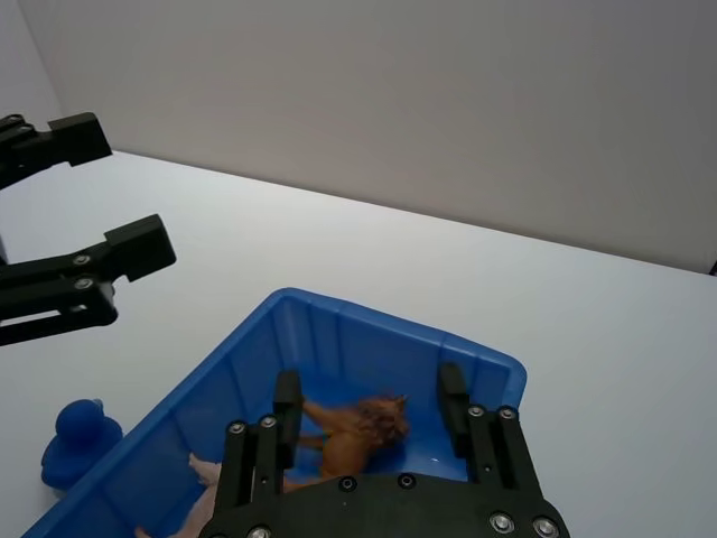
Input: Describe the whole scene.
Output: A blue plastic bin sits on a white table in front of a plain pale wall, with a brown toy lion and a pinkish toy figure inside it. A blue toy stands on the table beside the bin. Black gripper fingers reach over the bin from the bottom, and another black gripper comes in from the left.
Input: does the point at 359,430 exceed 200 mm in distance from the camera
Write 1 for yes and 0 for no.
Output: 1
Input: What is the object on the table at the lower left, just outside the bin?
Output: It looks like a blue toy duck.
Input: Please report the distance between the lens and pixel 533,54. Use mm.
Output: 394
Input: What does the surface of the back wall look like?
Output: It is plain and pale, with no obvious pattern on it.
